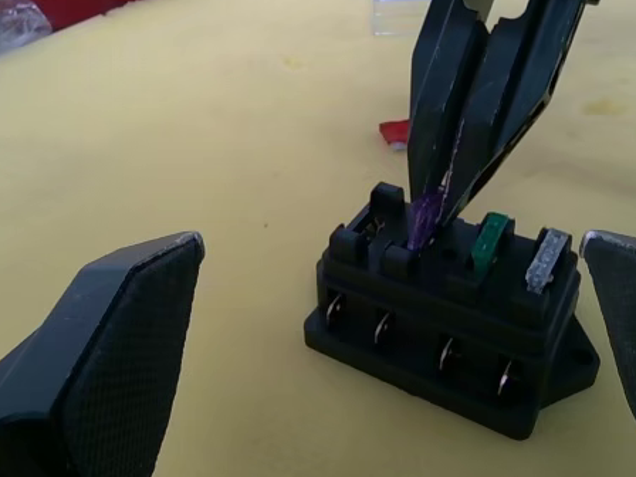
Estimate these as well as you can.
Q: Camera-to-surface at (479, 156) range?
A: Roughly 0.135m.
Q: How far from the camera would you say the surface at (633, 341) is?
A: Roughly 0.085m.
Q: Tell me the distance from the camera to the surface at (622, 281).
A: Roughly 0.089m.
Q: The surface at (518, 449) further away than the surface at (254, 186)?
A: No.
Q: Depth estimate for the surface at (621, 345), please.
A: Roughly 0.090m.
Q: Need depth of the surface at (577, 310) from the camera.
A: Roughly 0.165m.
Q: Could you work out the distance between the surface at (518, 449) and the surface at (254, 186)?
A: Roughly 0.138m.
